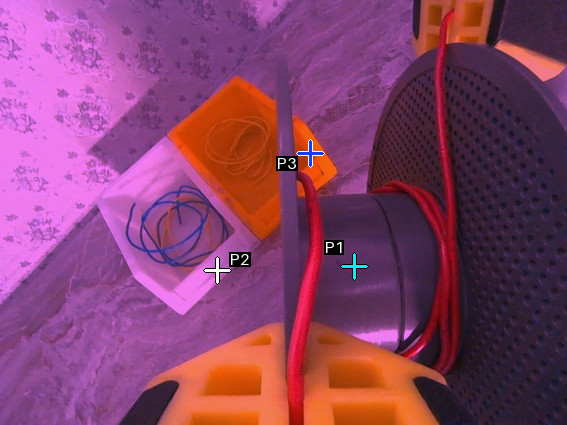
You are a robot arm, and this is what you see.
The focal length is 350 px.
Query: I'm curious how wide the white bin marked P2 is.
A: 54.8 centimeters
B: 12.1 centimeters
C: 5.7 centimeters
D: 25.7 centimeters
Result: B: 12.1 centimeters
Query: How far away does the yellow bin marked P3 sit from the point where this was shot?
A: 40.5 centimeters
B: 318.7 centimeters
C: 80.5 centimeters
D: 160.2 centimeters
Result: A: 40.5 centimeters
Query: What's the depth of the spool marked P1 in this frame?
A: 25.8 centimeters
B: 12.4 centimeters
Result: B: 12.4 centimeters
